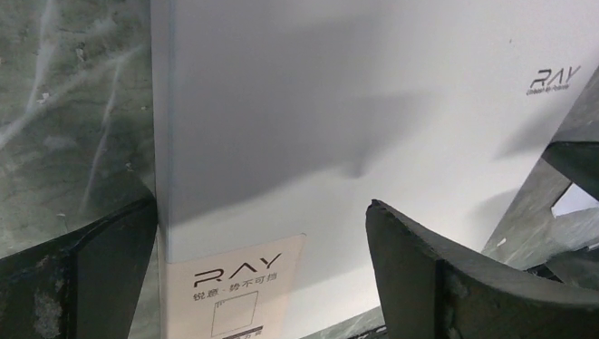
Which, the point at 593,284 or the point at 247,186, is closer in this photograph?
the point at 247,186

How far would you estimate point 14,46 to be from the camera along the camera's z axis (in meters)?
0.10

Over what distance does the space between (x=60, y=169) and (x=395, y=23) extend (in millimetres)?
124

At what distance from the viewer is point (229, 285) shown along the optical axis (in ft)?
0.58

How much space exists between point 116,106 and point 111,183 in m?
0.03

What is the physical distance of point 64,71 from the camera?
105mm

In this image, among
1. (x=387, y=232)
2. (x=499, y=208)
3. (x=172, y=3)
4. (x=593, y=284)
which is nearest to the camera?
(x=172, y=3)

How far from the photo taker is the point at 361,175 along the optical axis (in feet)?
0.59

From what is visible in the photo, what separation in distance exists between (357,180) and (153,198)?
3.53 inches

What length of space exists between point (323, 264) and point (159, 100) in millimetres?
131

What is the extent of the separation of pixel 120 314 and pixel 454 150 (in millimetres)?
178

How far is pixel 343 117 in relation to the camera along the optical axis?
5.95 inches

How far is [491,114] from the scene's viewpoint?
214 millimetres

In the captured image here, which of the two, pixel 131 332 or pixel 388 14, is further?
pixel 131 332

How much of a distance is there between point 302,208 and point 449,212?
0.418 feet

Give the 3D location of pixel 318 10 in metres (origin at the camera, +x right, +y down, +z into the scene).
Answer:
(0.006, -0.048, 0.118)

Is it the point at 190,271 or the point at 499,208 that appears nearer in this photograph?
the point at 190,271

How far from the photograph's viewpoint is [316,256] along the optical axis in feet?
0.67

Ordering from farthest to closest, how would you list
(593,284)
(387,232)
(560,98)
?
(560,98) > (593,284) > (387,232)

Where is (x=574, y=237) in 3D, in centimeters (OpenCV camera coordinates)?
(29.8, 7.3, 44.2)

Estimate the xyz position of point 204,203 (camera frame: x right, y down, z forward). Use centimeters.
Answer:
(-3.4, 1.2, 14.0)

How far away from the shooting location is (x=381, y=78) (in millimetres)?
150

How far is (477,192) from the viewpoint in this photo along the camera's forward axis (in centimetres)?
26.0
